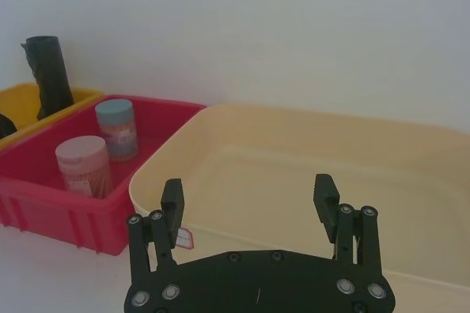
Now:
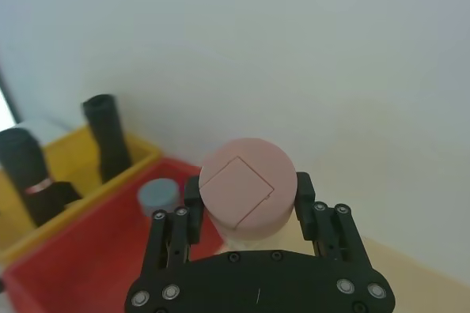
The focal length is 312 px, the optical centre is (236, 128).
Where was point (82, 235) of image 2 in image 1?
[40, 150]
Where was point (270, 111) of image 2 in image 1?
[207, 14]
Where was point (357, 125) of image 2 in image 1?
[272, 8]
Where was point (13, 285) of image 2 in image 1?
out of view
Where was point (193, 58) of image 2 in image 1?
out of view
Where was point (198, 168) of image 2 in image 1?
[144, 96]
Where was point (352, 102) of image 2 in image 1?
out of view
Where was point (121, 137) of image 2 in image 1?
[64, 75]
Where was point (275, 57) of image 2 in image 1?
out of view
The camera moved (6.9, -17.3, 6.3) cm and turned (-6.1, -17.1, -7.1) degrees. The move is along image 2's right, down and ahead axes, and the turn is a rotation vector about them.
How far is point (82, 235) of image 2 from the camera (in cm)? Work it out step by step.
Match in image 1: (40, 150)
Lens distortion: small
Without the rotation = (40, 150) rotated by (6.1, 17.1, 7.1) degrees = (153, 100)
Disparity in y = 100 - 235 = -135 px
Pixels from centre = 100 - 128 = -28 px
Depth = (focal length * move down - pixels from centre * move ahead) / disparity = (312 * (-17.3) - (-28) * 6.3) / (-135) = (-5397.6 - (-176.4)) / (-135) = -5221.2 / (-135) = 38.7 cm
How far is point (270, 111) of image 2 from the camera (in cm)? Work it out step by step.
Match in image 1: (207, 14)
Lens distortion: small
Without the rotation = (207, 14) rotated by (6.1, 17.1, 7.1) degrees = (320, -26)
Disparity in y = -26 - 111 = -137 px
Pixels from centre = -26 - 128 = -154 px
Depth = (focal length * move down - pixels from centre * move ahead) / disparity = (312 * (-17.3) - (-154) * 6.3) / (-137) = (-5397.6 - (-970.2)) / (-137) = -4427.4 / (-137) = 32.3 cm
